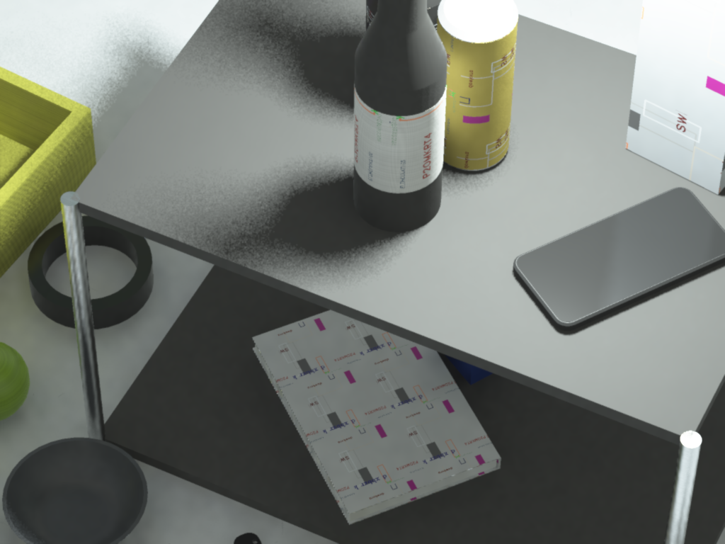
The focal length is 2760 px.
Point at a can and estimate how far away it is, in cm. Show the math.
Pixel: (478, 79)
Endpoints: (447, 85), (512, 85)
Size in the image = 512 − 447 = 65 px
True size ≈ 4.6 cm
Distance from the camera = focal length × true size / size in the image = 2760 × 4.6 / 65 = 195.3 cm
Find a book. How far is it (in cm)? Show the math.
Pixel: (374, 412)
Endpoints: (304, 442), (444, 365)
Size in the image = √((444 − 304)² + (442 − 365)²) = 160 px
True size ≈ 12.7 cm
Distance from the camera = focal length × true size / size in the image = 2760 × 12.7 / 160 = 219.1 cm
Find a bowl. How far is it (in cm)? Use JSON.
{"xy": [75, 494], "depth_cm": 207.5}
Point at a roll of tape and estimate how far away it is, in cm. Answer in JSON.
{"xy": [102, 307], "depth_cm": 216.5}
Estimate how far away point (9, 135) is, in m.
2.304
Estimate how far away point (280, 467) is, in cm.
208.4
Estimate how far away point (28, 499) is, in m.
2.063
